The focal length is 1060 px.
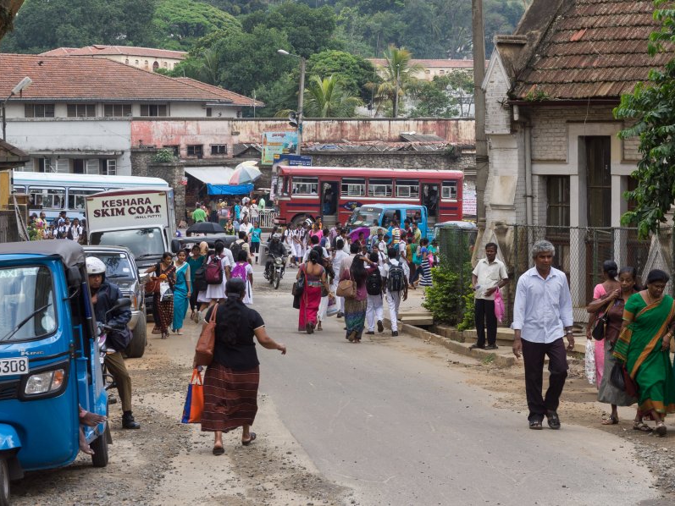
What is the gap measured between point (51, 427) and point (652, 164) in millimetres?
7453

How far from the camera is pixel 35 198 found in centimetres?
4298

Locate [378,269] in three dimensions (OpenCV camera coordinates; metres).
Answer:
(0.76, 0.30, 19.43)

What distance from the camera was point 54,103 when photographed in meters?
61.0

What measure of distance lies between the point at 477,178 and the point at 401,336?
11.3ft

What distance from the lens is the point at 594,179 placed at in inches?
722

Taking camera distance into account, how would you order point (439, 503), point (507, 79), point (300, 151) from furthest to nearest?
point (300, 151), point (507, 79), point (439, 503)

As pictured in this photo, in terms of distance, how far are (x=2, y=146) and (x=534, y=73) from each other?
40.5ft

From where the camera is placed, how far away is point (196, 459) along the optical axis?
380 inches

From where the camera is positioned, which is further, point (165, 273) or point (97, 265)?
point (165, 273)

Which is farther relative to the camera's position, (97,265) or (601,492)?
(97,265)

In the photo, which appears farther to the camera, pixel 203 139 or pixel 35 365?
pixel 203 139

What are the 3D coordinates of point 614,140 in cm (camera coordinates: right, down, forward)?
(460, -186, 1750)

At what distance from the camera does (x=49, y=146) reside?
57.8 meters

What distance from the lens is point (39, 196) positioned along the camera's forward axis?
43.3 metres

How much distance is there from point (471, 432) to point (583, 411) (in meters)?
2.15

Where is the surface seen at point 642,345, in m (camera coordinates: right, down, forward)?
(3.04, 0.93, 10.52)

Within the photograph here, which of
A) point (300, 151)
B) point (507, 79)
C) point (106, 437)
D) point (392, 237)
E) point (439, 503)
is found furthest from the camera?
point (300, 151)

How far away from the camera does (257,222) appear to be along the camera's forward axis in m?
46.1

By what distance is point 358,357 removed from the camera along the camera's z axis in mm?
16888

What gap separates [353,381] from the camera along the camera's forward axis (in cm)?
1419

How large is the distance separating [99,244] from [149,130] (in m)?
35.5

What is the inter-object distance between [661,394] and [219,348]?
14.4 ft
